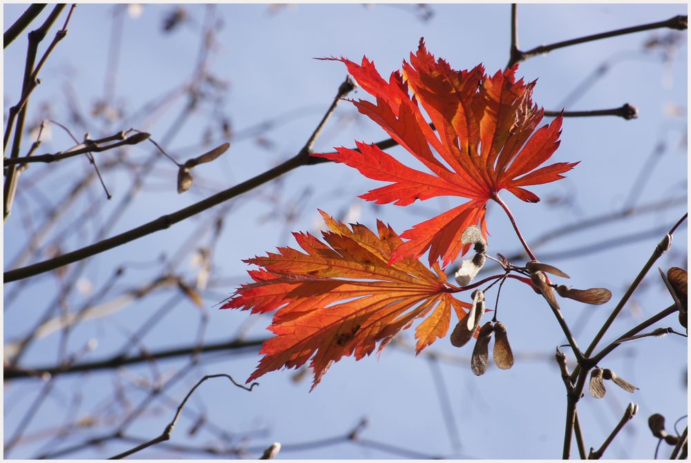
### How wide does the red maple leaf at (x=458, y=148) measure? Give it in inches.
4.4 inches

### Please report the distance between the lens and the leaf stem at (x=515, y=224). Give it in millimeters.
366 millimeters

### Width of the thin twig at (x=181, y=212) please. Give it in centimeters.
0.4 centimeters

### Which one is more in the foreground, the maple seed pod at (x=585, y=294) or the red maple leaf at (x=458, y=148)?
The maple seed pod

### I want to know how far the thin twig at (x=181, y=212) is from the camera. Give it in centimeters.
38.2 centimeters

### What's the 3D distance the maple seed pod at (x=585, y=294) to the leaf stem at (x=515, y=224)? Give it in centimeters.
4.7 centimeters

